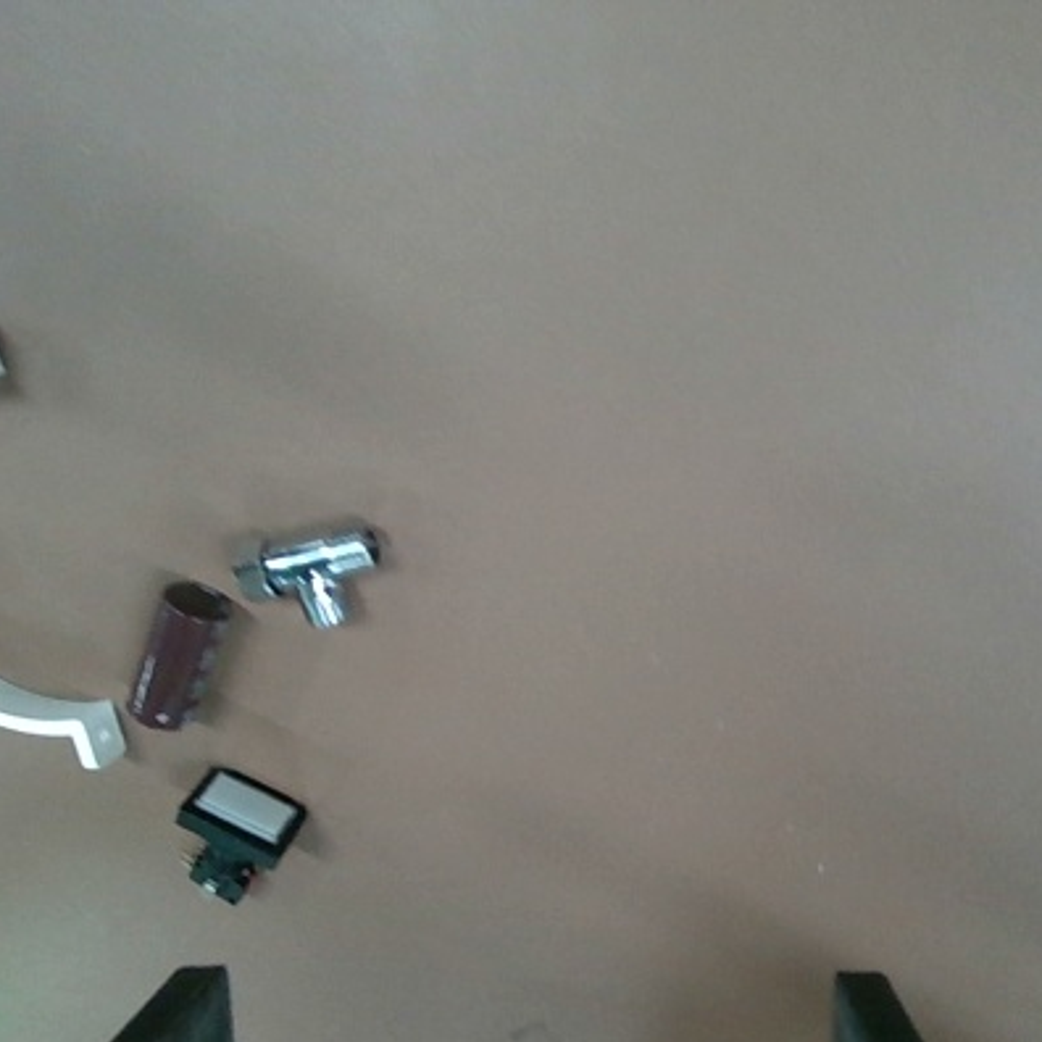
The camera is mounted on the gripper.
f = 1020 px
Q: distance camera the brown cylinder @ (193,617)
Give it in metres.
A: around 0.428m
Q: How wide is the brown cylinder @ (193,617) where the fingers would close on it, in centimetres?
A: around 2.8cm
